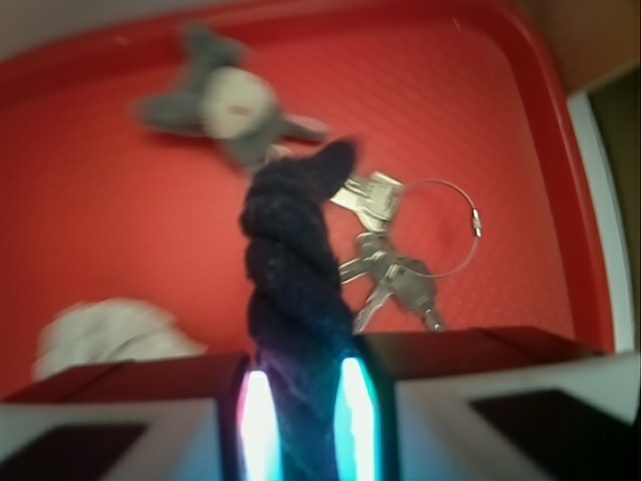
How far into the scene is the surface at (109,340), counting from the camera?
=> 0.149 metres
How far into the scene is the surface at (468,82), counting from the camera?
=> 0.186 metres
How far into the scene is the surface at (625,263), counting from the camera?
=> 0.206 metres
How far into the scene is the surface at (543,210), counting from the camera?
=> 0.189 metres
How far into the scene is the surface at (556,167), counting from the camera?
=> 0.183 metres
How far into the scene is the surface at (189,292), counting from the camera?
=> 0.170 metres
